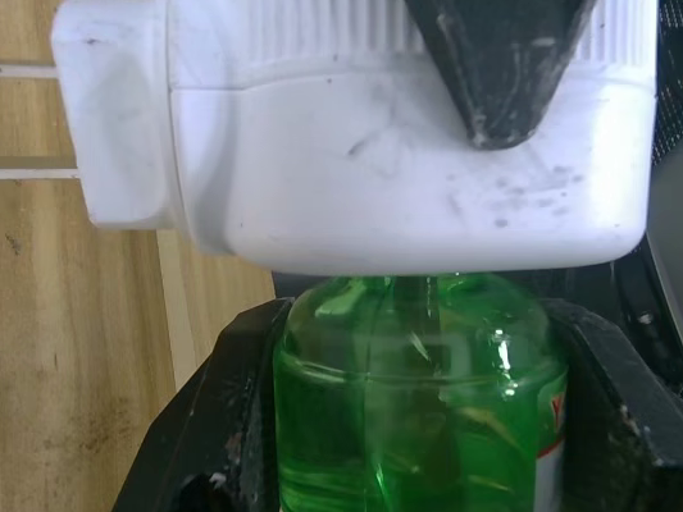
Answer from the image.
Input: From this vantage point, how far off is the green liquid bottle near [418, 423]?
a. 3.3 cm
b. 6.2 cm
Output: b
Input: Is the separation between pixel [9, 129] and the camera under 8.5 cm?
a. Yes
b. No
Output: b
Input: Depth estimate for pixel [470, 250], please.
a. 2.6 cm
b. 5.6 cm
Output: b
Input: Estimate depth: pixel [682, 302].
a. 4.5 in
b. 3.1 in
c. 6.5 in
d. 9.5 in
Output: d
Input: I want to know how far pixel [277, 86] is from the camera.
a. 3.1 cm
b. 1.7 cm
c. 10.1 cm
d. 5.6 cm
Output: d
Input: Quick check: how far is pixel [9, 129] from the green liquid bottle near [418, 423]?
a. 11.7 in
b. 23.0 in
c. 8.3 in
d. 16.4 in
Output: c
